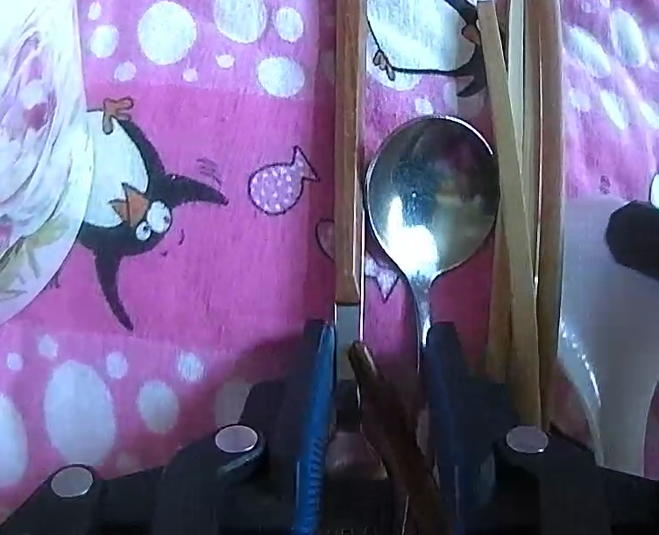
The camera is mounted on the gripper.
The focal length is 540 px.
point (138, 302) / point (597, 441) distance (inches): 4.8
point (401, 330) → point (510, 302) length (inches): 1.1
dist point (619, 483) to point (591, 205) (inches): 4.1
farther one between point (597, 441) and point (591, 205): point (591, 205)
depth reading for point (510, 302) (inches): 5.3
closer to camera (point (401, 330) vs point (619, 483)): point (619, 483)
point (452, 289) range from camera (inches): 5.5
